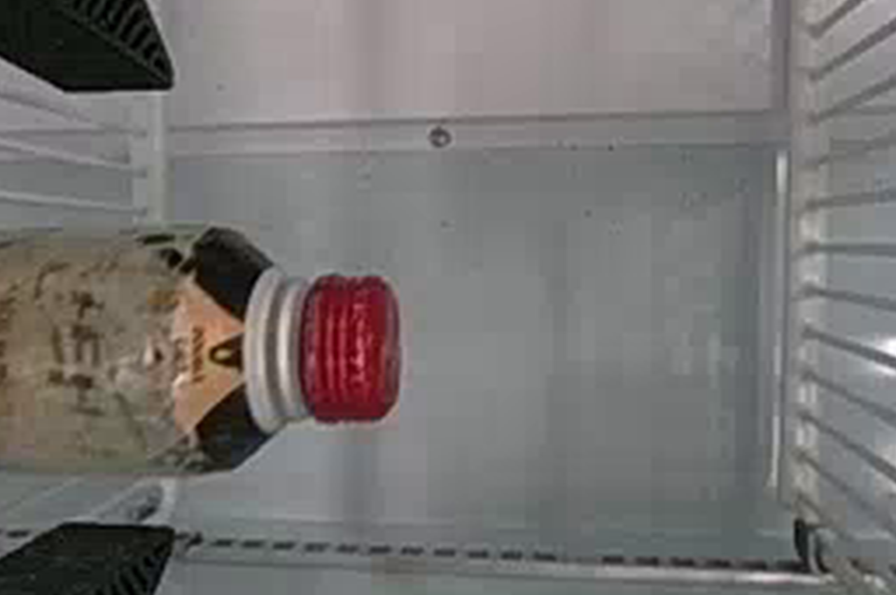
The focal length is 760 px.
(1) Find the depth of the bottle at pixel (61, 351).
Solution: About 17.2 centimetres
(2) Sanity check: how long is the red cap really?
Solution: About 3.4 centimetres
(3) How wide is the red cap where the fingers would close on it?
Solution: About 2.3 centimetres
